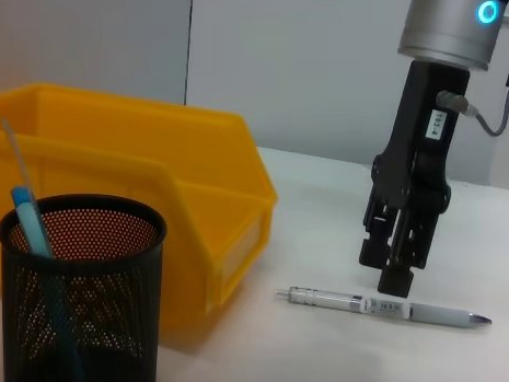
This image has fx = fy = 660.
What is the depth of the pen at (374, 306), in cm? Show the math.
Actual size ~ 14.9 cm
Opposite edges: (276, 293), (490, 323)
Size in the image = sqrt((490 - 276)**2 + (323 - 293)**2) = 216 px
Distance = focal length * actual size / size in the image = 660 * 14.9 / 216 = 45.5 cm
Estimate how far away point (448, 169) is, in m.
0.860
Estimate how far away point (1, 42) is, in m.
0.512
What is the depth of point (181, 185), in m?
0.525
